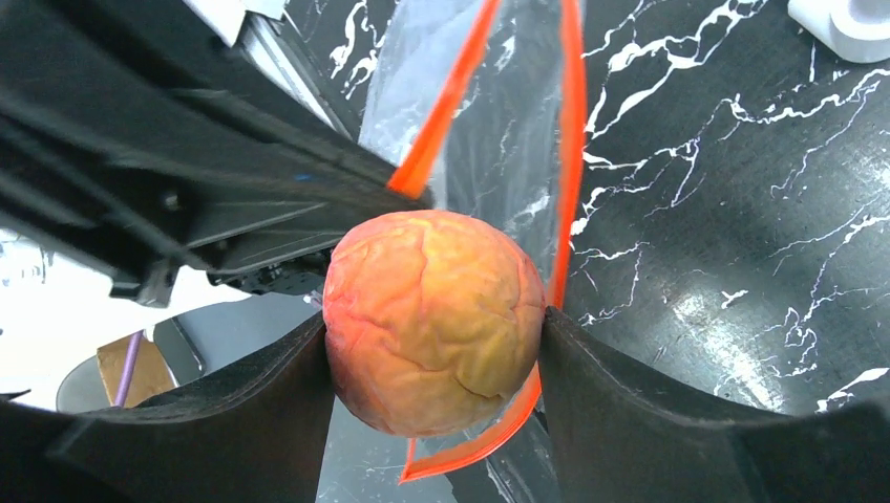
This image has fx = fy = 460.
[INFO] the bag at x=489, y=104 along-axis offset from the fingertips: 23.2 cm
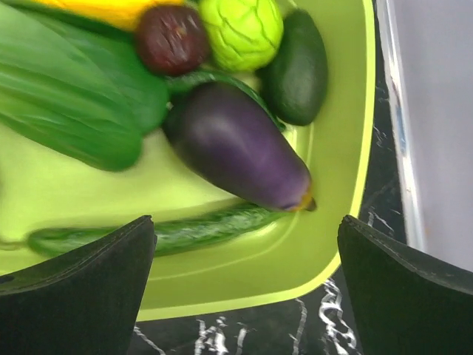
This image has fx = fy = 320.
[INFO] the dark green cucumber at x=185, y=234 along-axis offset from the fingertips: 5.6 cm
